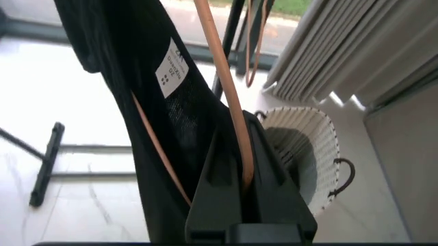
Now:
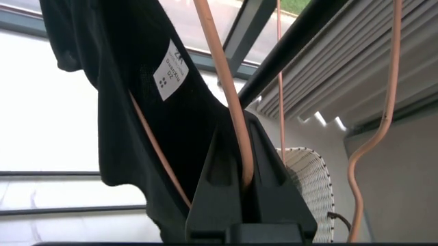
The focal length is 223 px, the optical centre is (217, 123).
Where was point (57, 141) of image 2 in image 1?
[105, 119]
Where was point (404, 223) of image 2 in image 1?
[433, 193]
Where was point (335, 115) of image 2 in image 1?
[351, 95]
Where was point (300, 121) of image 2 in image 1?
[315, 102]
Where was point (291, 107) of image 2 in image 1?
[304, 89]
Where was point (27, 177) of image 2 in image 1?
[84, 148]
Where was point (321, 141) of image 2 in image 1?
[339, 121]
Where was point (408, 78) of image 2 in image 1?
[416, 45]
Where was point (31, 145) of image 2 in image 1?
[87, 122]
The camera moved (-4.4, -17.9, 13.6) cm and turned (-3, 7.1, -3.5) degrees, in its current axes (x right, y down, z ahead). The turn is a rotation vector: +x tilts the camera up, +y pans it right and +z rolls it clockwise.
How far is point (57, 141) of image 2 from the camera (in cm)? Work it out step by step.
Match in image 1: (105, 119)
Lens distortion: small
With the camera's turn undone = (105, 119) rotated by (3, -7.1, 3.5) degrees = (68, 98)
Shift in y = 98 - 141 = -43 px
Pixels from centre = 98 - 123 = -25 px
Depth = (focal length * move down - pixels from centre * move ahead) / shift = (223 * (-17.9) - (-25) * 13.6) / (-43) = (-3991.7 - (-340)) / (-43) = -3651.7 / (-43) = 84.9 cm
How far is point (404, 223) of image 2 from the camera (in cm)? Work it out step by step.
Match in image 1: (433, 193)
Lens distortion: too large to triangulate
Depth by eye: about 123.9 cm
